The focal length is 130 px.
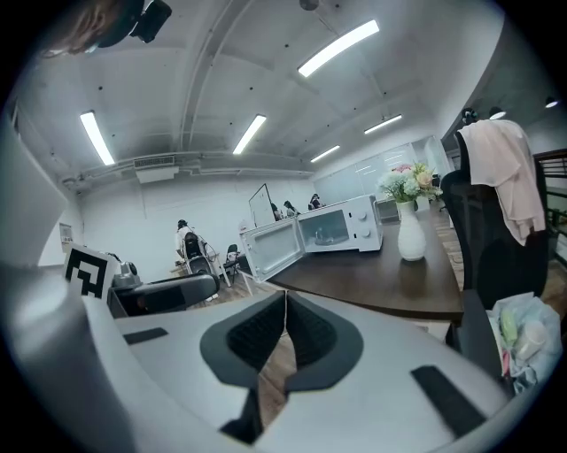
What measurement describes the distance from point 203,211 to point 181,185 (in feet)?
3.247

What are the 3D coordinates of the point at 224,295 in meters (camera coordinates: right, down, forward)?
(-1.178, 1.323, 2.251)

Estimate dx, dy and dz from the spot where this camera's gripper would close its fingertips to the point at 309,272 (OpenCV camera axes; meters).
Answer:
(0.109, 0.155, 0.458)

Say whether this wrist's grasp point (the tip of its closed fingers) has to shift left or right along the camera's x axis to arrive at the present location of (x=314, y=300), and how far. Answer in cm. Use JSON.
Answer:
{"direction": "right", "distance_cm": 2.8}

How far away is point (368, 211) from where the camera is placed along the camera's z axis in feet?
1.670

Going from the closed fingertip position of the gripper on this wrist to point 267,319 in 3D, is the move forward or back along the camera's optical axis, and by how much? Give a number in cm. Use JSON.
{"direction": "back", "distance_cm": 2.4}

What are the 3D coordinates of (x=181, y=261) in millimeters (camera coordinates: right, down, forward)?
(-2014, 685, 2132)

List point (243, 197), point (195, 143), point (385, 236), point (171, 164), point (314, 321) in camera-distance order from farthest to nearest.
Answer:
point (243, 197)
point (195, 143)
point (171, 164)
point (385, 236)
point (314, 321)

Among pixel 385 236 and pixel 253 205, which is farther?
pixel 253 205

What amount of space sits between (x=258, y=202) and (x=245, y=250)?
7.655 feet

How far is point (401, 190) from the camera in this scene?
33.0cm

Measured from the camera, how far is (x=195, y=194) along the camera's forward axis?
3260mm

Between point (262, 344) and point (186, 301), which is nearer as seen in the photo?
point (262, 344)

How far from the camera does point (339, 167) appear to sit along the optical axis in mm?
5276

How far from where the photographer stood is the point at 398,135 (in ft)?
11.022

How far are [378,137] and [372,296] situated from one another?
5.949 metres

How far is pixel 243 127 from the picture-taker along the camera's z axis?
3.080 metres

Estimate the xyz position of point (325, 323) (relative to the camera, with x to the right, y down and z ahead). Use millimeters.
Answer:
(22, 55, 64)

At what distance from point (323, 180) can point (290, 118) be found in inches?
129.53

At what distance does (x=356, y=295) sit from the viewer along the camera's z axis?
0.324 meters

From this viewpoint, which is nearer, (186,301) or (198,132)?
(186,301)

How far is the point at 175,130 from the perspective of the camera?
200.0 cm

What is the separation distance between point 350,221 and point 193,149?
166.48 inches

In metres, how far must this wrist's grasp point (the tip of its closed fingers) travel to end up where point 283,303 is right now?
0.013

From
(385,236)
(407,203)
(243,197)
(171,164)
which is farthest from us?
(243,197)

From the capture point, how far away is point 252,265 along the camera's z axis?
0.579 m

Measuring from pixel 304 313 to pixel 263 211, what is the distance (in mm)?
2637
